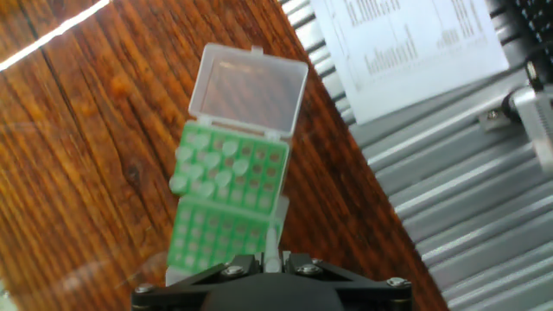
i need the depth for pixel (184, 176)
17.6in or so.
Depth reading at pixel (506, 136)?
21.3in or so.
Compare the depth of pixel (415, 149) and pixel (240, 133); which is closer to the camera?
Pixel (240, 133) sits closer.
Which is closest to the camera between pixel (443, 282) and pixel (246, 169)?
Pixel (246, 169) is closer to the camera.
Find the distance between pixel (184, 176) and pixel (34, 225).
Roughly 13.8in.
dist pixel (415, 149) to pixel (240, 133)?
Just about 10.3in.
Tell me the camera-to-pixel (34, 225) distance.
It's about 24.8in away.
